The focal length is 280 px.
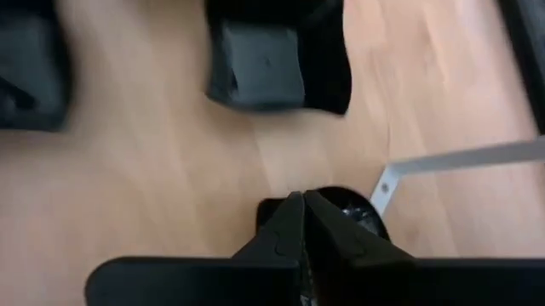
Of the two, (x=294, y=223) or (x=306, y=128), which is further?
(x=306, y=128)

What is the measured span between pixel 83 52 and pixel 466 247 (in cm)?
30.7

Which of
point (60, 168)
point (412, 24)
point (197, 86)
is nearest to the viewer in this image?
point (60, 168)

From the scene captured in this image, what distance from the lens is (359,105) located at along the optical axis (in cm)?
21.1

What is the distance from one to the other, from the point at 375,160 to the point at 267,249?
168 millimetres

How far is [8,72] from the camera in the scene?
0.134 m

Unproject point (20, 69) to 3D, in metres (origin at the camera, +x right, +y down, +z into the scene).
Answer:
(-0.126, -0.042, 0.136)

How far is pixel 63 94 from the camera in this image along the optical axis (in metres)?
0.142

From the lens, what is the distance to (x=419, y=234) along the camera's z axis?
0.696 feet

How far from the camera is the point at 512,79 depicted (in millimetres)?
280

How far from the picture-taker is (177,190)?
158 millimetres

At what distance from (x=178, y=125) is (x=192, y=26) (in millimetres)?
66

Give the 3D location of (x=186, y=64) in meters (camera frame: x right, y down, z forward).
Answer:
(-0.054, -0.056, 0.172)

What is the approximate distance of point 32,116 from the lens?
0.134 meters

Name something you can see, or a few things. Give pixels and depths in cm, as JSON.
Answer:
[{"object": "dish", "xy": [362, 212], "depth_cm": 16.4}]

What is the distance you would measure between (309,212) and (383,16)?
0.712ft

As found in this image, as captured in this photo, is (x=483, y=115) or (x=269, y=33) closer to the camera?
(x=269, y=33)

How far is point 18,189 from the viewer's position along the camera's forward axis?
13.3cm
